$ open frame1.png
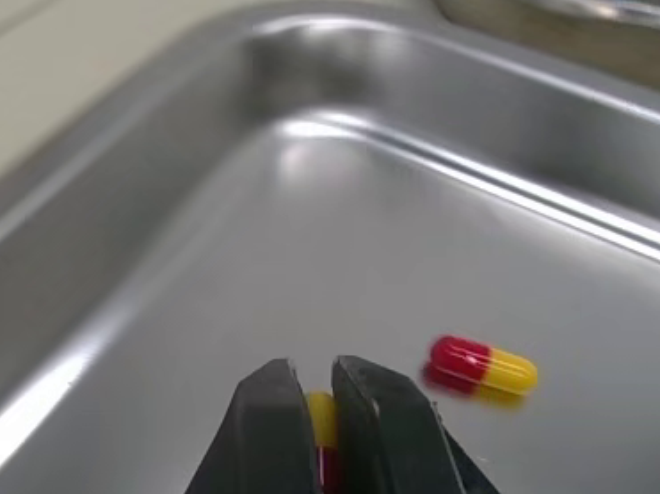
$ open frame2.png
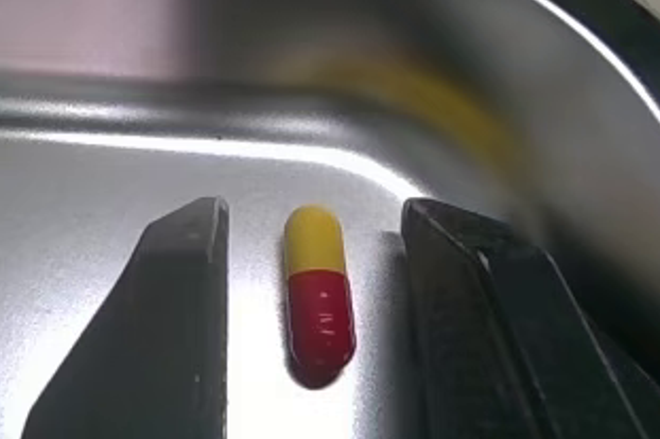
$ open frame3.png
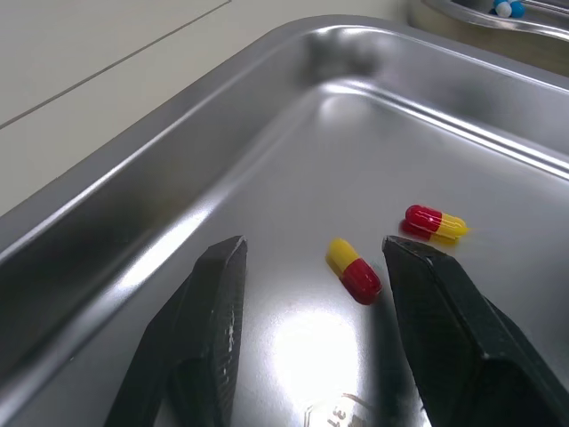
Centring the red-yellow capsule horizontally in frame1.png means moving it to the left.
